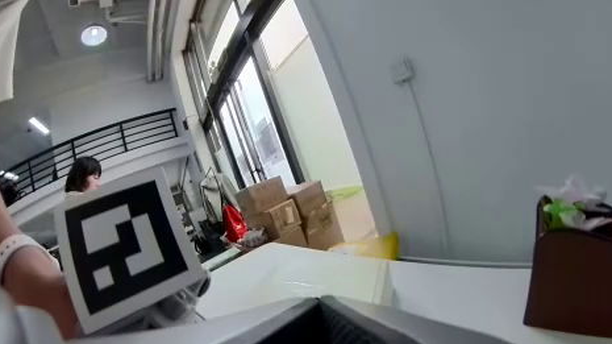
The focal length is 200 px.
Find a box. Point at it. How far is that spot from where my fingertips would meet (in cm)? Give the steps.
Where the fingertips would meet: at (306, 290), depth: about 10.7 cm
Box: at (266, 194), depth: about 118.6 cm
Ahead = object depth - fingertip depth = 118.6 - 10.7 = 107.9 cm
Right of the fingertips: about -31.0 cm
Down from the fingertips: about -6.9 cm
Straight-line distance = sqrt(ahead^2 + right^2 + down^2) = sqrt(107.9^2 + (-31.0)^2 + (-6.9)^2) = 112.5 cm
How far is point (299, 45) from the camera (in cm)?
137.7
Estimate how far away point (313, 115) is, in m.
1.545
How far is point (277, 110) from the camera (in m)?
1.769
